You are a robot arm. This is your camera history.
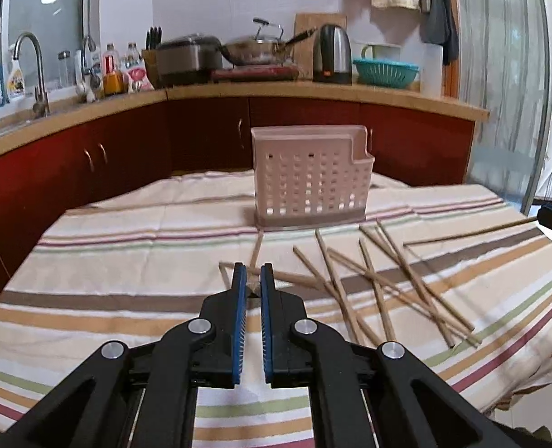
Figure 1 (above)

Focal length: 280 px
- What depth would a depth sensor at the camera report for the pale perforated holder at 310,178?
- 39.5 cm
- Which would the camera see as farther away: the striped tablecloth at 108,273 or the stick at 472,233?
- the stick
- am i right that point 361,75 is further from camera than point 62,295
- yes
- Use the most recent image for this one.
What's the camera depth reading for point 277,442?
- 17.0 cm
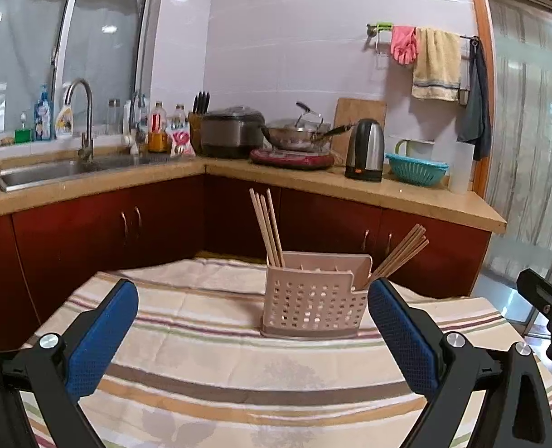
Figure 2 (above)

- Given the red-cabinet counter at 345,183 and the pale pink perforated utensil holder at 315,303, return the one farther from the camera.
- the red-cabinet counter
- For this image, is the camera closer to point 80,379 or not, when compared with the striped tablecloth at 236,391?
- yes
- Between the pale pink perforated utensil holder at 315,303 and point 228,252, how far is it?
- 78.0 cm
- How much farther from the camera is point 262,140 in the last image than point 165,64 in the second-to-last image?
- 32.5 cm
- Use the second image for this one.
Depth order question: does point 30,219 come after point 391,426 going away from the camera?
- yes
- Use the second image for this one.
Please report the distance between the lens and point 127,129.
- 126.2 cm
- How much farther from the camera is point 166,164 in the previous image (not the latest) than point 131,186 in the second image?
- 22.1 cm
